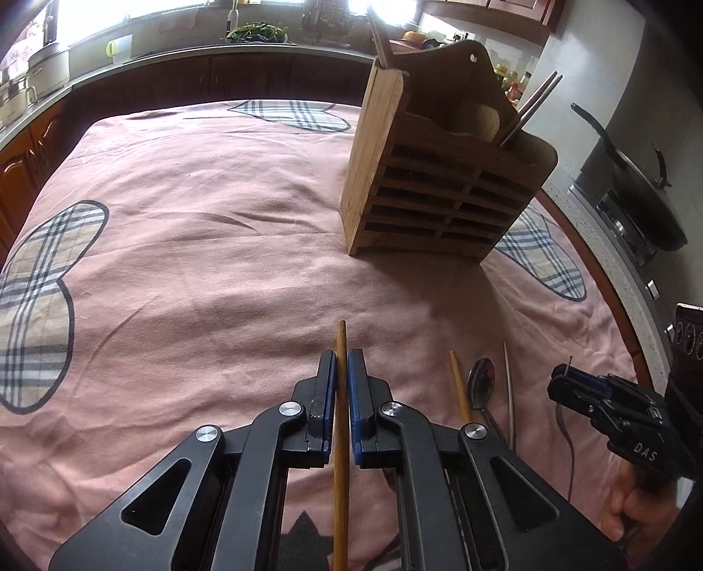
- closer one? the wooden chopstick seen at (341, 439) / the pink cloth seen at (198, 264)
- When the wooden chopstick seen at (341, 439) and the pink cloth seen at (198, 264) are compared by distance to the camera, the closer is the wooden chopstick.
- Tell me how far into the scene the wooden utensil holder seen at (440, 185) sits, measured from the camera.
- The distance from the camera to the wooden utensil holder seen at (440, 185) is 16.3 cm.
- Of the two, pixel (308, 296) and pixel (422, 239), which is closest to the camera?
- Of pixel (308, 296) and pixel (422, 239), the camera is closer to pixel (308, 296).
- Any idea how far the wooden chopstick seen at (341, 439) is from the wooden utensil holder seen at (440, 185)?
- The estimated distance from the wooden utensil holder seen at (440, 185) to the wooden chopstick seen at (341, 439) is 16.1 cm.
- Pixel (211, 187) — depth?
- The photo places pixel (211, 187) at a depth of 21.9 cm.
- Judge whether pixel (415, 388) lies more than 6.8 cm away from the camera. Answer yes or no.
- Yes.
- Pixel (152, 331) and pixel (270, 439): which is further from the camera?
- Seen from the camera, of pixel (152, 331) and pixel (270, 439) the further one is pixel (152, 331).
